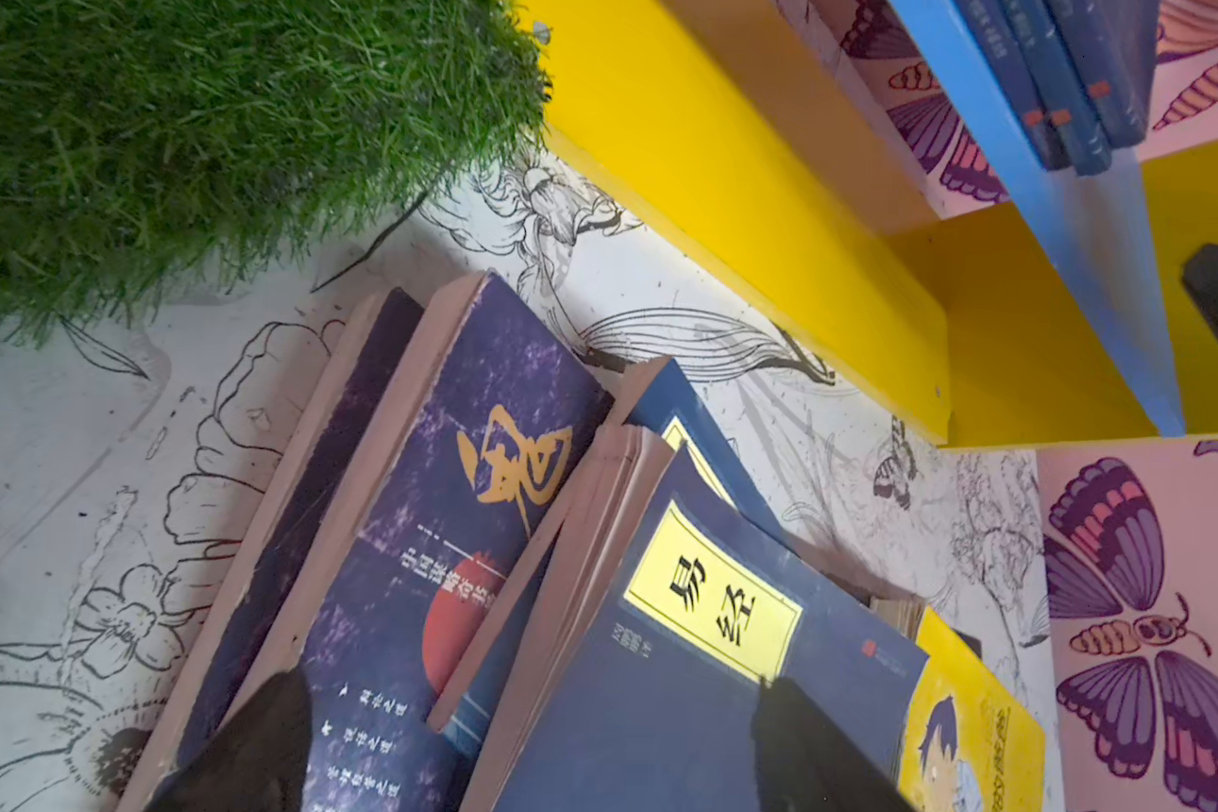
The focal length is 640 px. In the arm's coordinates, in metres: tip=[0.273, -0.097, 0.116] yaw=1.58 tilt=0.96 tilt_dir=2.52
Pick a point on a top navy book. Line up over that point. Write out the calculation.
Top navy book: pixel (689, 730)
Going straight down, the gripper lands at: (320, 650)
Gap right in the picture ≈ 0.120 m
Gap up in the picture ≈ -0.034 m
Picture right, in the arm's axes = (cos(yaw), sin(yaw)) = (cos(1.58), sin(1.58)) = (-0.009, 1.000)
Picture up, in the arm's axes = (-sin(yaw), cos(yaw)) = (-1.000, -0.009)
Move = gap right · picture right + gap up · picture up = 0.120 · (-0.009, 1.000) + (-0.034) · (-1.000, -0.009) = (0.033, 0.120) m
Goal = tip + move = (0.273, -0.097) + (0.033, 0.120) = (0.306, 0.023) m
Length of the move = √(0.033² + 0.120²) = 0.124 m
Lined up before moving (within 0.02 m)? 0.124 ≥ 0.02, so no
